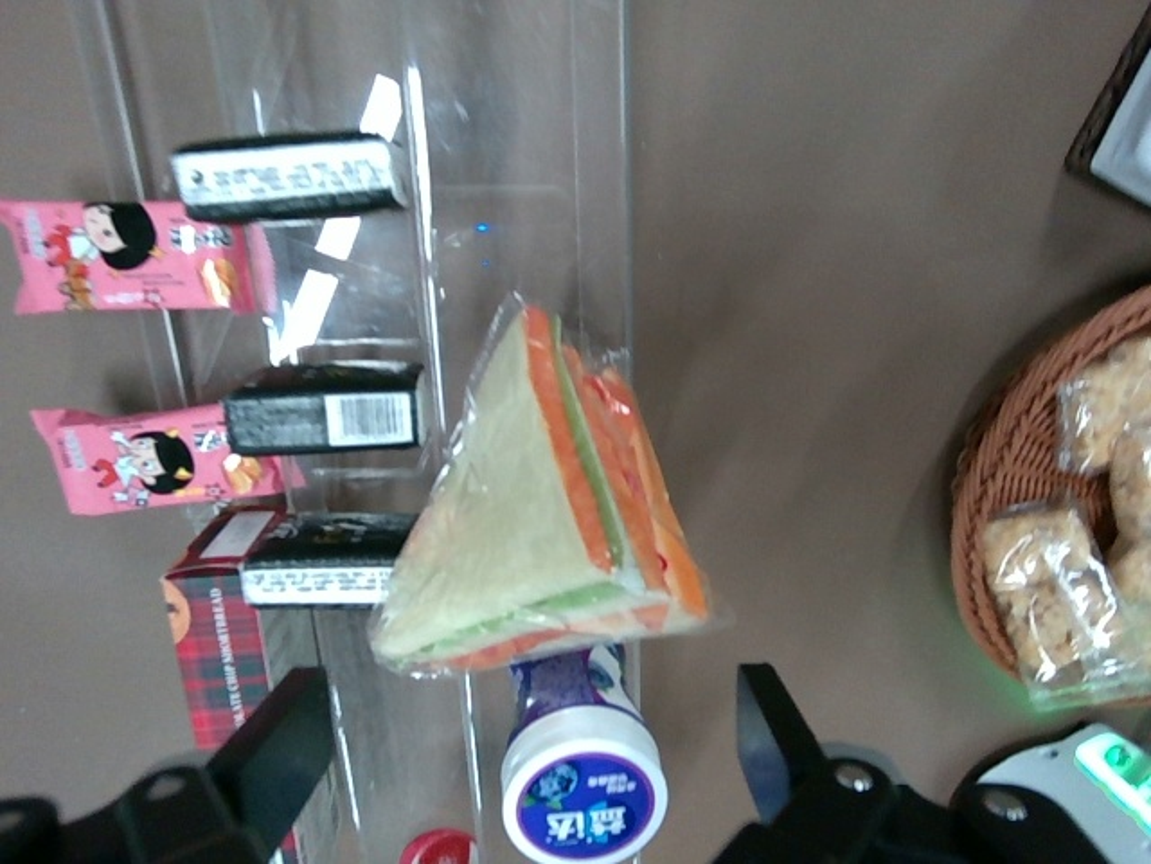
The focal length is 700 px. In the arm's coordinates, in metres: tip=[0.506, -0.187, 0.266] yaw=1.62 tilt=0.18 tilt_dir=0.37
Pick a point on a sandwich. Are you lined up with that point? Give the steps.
Sandwich: pixel (542, 524)
Spot straight below the gripper: (540, 591)
Error right in the picture ≈ 0.002 m
Error up in the picture ≈ 0.017 m
Picture right, in the arm's axes = (cos(yaw), sin(yaw)) = (cos(1.62), sin(1.62)) = (-0.049, 0.999)
Picture up, in the arm's axes = (-sin(yaw), cos(yaw)) = (-0.999, -0.049)
Move = error right × picture right + error up × picture up = 0.002 × (-0.049, 0.999) + 0.017 × (-0.999, -0.049) = (-0.017, 0.001) m
New position = tip + move = (0.506, -0.187) + (-0.017, 0.001) = (0.489, -0.186) m
Distance to move = √((-0.017)² + 0.001²) = 0.017 m
Lined up (within 0.02 m)? 0.017 < 0.02, so yes
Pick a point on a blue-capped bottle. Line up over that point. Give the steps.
Blue-capped bottle: pixel (579, 773)
Spot straight below the gripper: (540, 591)
Error right in the picture ≈ 0.010 m
Error up in the picture ≈ -0.073 m
Picture right, in the arm's axes = (cos(yaw), sin(yaw)) = (cos(1.62), sin(1.62)) = (-0.049, 0.999)
Picture up, in the arm's axes = (-sin(yaw), cos(yaw)) = (-0.999, -0.049)
Move = error right × picture right + error up × picture up = 0.010 × (-0.049, 0.999) + (-0.073) × (-0.999, -0.049) = (0.072, 0.014) m
New position = tip + move = (0.506, -0.187) + (0.072, 0.014) = (0.578, -0.173) m
Distance to move = √(0.072² + 0.014²) = 0.073 m
Already lined up (within 0.02 m)? 0.073 ≥ 0.02, so no
